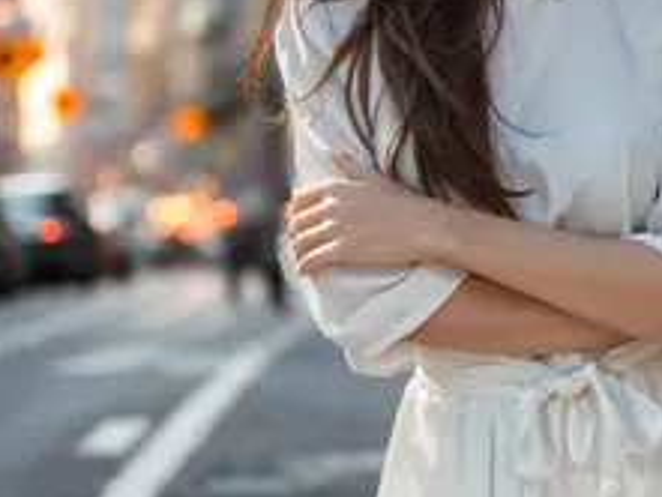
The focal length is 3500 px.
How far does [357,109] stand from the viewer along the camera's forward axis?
369cm

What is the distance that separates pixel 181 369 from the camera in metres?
27.9

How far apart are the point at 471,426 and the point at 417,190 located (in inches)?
10.1

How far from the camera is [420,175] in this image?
3662 mm

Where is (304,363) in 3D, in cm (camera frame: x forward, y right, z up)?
(2858, -22, -94)

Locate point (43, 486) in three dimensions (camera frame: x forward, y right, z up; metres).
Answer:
(16.64, -1.35, -1.12)

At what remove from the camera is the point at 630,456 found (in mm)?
3541

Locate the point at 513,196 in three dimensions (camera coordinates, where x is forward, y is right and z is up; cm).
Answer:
(365, 19, 5)

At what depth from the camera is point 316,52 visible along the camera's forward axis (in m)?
3.72

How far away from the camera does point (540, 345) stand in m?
3.59

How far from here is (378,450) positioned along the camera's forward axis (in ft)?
61.3

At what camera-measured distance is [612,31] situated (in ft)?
12.1

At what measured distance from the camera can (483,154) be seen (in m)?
3.62
